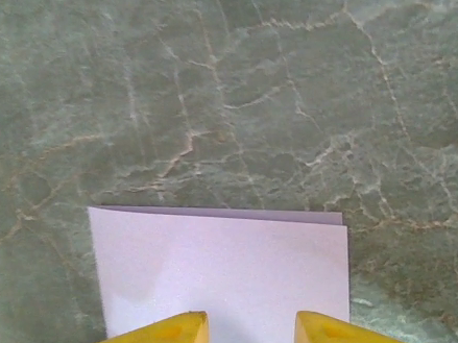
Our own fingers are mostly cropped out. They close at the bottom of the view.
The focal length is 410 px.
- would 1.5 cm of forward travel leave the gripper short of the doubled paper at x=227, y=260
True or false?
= True.
